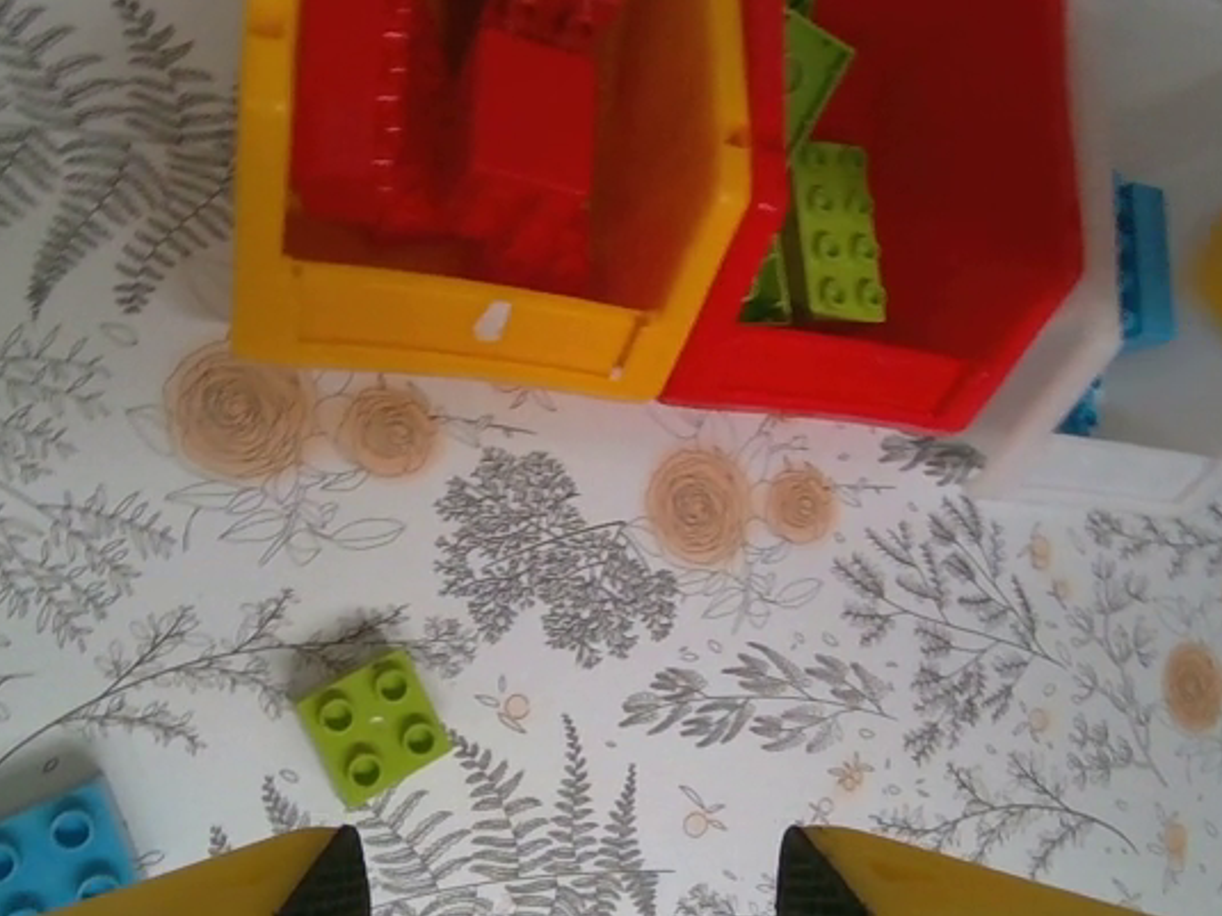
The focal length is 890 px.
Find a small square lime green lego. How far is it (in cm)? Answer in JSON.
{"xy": [373, 725], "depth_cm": 23.2}
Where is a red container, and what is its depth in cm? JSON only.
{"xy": [914, 387], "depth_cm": 29.2}
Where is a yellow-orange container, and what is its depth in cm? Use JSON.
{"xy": [480, 343], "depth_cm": 24.0}
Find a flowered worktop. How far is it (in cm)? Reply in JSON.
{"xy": [1006, 748], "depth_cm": 34.3}
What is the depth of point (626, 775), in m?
0.28
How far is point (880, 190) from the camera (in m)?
0.32
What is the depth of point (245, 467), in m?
0.25
